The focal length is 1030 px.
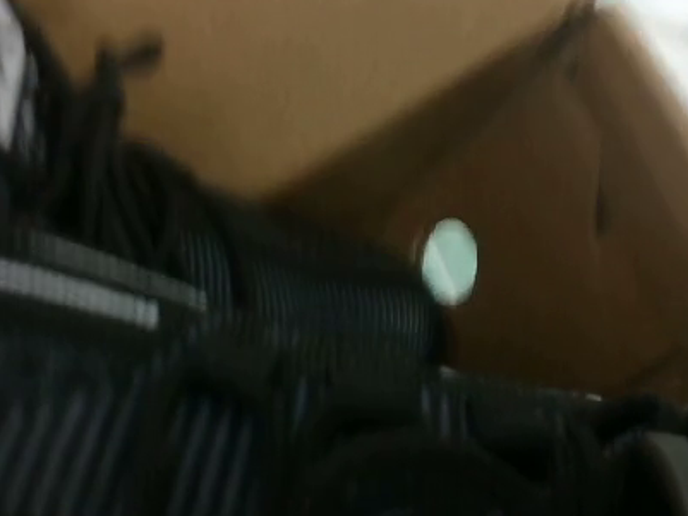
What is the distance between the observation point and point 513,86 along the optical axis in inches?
12.73

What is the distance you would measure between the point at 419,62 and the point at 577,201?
2.44 inches

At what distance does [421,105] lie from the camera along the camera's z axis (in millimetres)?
317

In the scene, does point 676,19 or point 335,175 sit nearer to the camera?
point 335,175

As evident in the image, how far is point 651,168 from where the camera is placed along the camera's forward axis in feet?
0.950

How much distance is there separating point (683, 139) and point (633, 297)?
0.045m

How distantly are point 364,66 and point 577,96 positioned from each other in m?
0.066

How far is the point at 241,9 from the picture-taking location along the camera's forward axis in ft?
0.856

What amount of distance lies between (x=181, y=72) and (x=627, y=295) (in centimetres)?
13.7

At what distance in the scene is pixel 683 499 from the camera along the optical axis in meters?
0.096

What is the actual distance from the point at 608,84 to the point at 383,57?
66 millimetres

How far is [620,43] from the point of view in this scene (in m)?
0.302

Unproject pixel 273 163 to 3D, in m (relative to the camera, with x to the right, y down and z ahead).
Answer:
(-0.022, -0.029, 0.321)

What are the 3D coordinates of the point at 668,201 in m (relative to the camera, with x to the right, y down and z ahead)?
(0.088, -0.015, 0.285)

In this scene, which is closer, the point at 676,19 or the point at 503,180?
the point at 503,180

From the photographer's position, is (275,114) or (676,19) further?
(676,19)

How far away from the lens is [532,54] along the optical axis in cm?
31.3

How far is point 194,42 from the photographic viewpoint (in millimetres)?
265

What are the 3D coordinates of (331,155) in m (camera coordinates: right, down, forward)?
(-0.004, -0.032, 0.327)

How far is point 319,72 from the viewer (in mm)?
292

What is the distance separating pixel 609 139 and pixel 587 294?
4.5 centimetres
